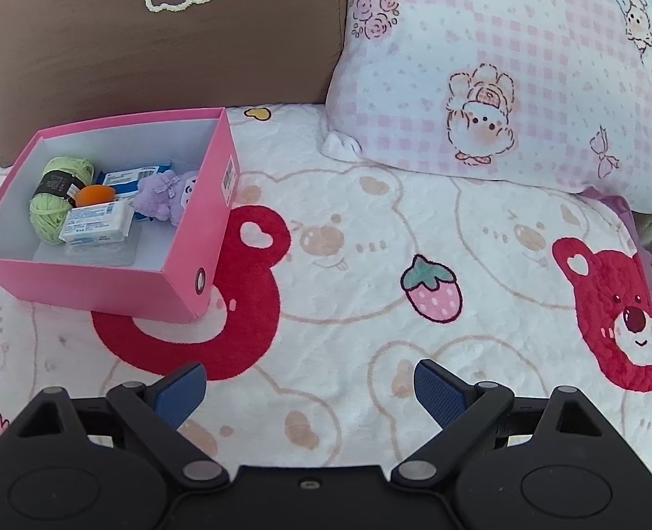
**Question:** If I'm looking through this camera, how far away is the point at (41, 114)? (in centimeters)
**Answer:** Somewhere near 41.1 cm.

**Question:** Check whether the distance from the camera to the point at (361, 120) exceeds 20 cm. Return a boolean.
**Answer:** true

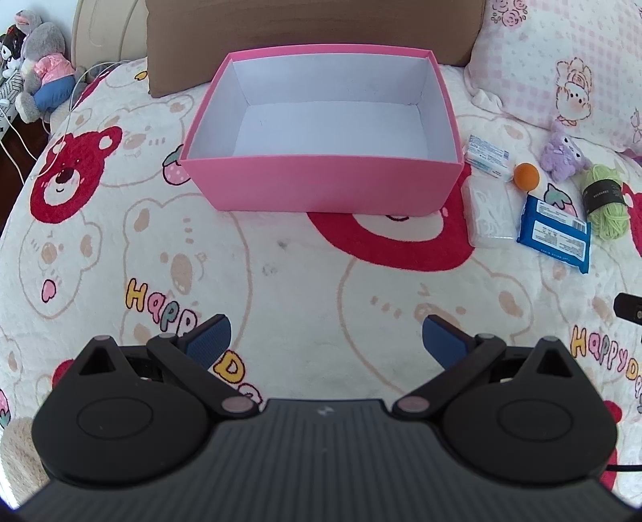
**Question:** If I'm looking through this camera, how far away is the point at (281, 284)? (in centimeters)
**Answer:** Somewhere near 31.2 cm.

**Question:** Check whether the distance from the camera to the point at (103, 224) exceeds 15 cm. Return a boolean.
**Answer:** true

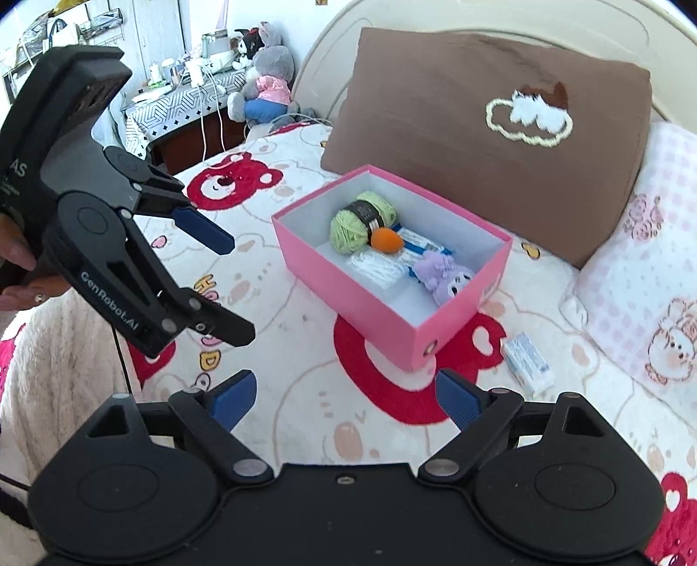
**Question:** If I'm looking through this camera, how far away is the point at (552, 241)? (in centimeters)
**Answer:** Somewhere near 46.5 cm.

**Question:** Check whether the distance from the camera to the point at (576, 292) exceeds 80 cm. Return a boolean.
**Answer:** false

